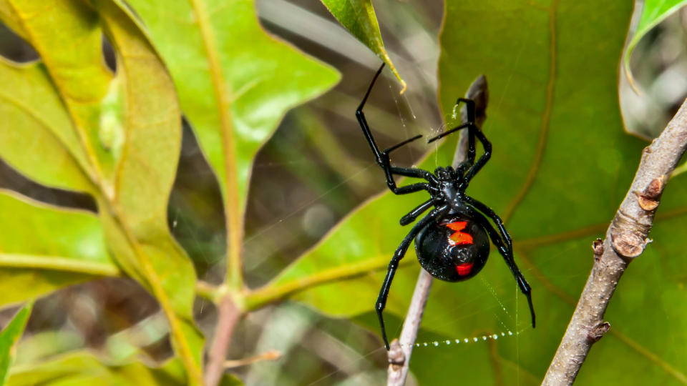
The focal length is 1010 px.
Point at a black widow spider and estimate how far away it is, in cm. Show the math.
Pixel: (448, 218)
Endpoints: (383, 66), (532, 325)
Size in the image = √((532 − 383)² + (325 − 66)²) = 299 px
Real size ≈ 3.7 cm
Distance = focal length × real size ÷ size in the image = 1010 × 3.7 ÷ 299 = 12.5 cm
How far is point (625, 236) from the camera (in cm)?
9.0
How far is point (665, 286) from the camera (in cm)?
11.9
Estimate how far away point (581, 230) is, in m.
0.12
